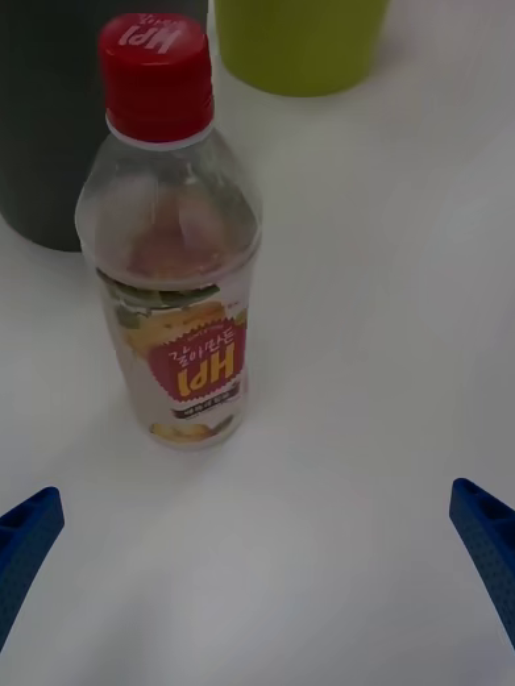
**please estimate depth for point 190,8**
around 27.6 cm

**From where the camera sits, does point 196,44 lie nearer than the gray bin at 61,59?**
yes

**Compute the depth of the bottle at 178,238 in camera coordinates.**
around 16.8 cm

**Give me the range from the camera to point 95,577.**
around 25.8 cm

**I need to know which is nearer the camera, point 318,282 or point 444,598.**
point 444,598

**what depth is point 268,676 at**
around 23.6 cm

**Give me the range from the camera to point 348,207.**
around 41.0 cm

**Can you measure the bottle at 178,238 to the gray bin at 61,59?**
around 15.2 cm

